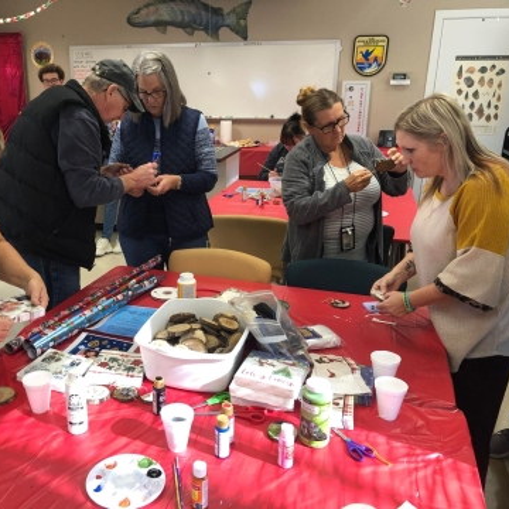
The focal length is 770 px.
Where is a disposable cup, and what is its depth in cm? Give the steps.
Position in the image: (177, 426)
Edges: (177, 403), (177, 451)
Size in pixels = 451 - 403 = 48 px
Actual size ≈ 10.0 cm
Distance = focal length × actual size / size in pixels = 770 × 10.0 / 48 = 160.4 cm
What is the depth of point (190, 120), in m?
2.774
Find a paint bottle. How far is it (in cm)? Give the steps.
Position in the image: (316, 412)
Edges: (314, 447), (317, 378)
Size in pixels = √((317 - 314)² + (447 - 378)²) = 69 px
Actual size ≈ 14.6 cm
Distance = focal length × actual size / size in pixels = 770 × 14.6 / 69 = 162.9 cm
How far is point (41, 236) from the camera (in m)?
2.432
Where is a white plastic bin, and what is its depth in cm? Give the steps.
Position in the image: (184, 359)
Edges: (140, 330), (236, 368)
Size in pixels = √((236 - 140)² + (368 - 330)²) = 103 px
Actual size ≈ 24.2 cm
Distance = focal length × actual size / size in pixels = 770 × 24.2 / 103 = 180.9 cm
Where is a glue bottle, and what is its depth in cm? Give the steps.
Position in the image: (75, 403)
Edges: (74, 369), (78, 433)
Size in pixels = √((78 - 74)² + (433 - 369)²) = 64 px
Actual size ≈ 13.8 cm
Distance = focal length × actual size / size in pixels = 770 × 13.8 / 64 = 166.0 cm
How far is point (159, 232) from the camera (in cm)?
287.4
